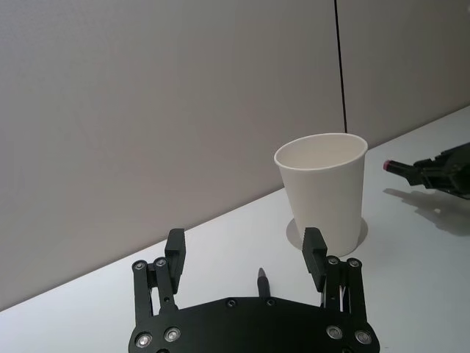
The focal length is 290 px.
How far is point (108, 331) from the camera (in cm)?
29.2
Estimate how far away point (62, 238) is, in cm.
36.6
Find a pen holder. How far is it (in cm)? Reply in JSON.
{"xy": [324, 187], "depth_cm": 26.1}
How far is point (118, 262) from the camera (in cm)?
39.5
